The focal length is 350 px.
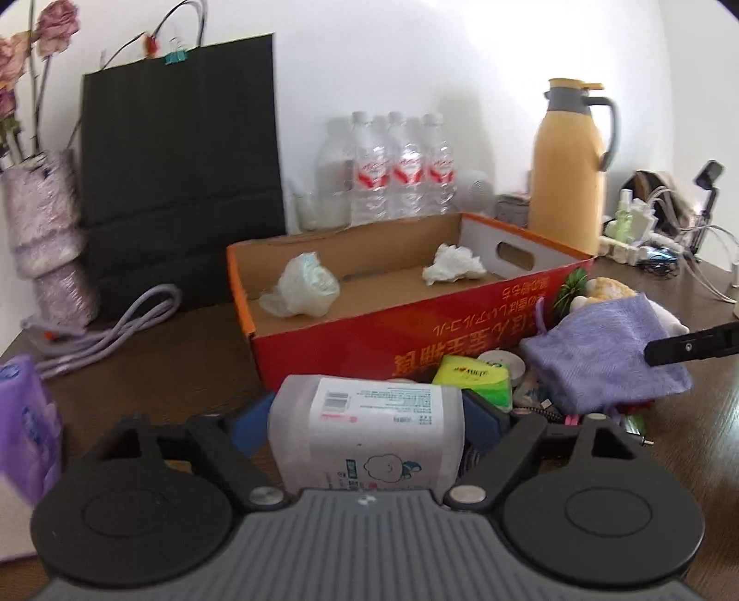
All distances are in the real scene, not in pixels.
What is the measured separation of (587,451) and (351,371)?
0.551ft

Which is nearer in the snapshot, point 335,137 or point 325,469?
point 325,469

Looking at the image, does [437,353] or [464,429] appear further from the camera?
[437,353]

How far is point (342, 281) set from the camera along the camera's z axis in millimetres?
439

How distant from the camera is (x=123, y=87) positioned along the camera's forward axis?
0.264m

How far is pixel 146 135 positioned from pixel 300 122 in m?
0.240

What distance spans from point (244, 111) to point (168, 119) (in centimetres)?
9.2

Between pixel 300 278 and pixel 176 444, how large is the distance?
0.259m

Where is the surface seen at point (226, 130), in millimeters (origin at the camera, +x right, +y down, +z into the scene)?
(-163, -206, 335)

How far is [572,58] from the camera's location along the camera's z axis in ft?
1.958

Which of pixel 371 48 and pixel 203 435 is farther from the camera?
pixel 371 48

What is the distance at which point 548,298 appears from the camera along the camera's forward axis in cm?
28.0

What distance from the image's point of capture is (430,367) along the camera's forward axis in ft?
0.824

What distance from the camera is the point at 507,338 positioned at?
0.278 m

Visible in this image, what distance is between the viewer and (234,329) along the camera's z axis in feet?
1.117

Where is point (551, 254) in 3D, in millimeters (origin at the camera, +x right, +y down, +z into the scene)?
(207, -62, 347)

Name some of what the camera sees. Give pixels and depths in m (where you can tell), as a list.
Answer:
- red cardboard box [462,319]: 0.243 m
- yellow thermos [568,176]: 0.458 m
- vase [42,241]
- green tissue pack [476,377]: 0.207 m
- purple tissue pack [23,426]
- black paper bag [180,171]: 0.334 m

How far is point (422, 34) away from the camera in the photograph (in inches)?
18.29
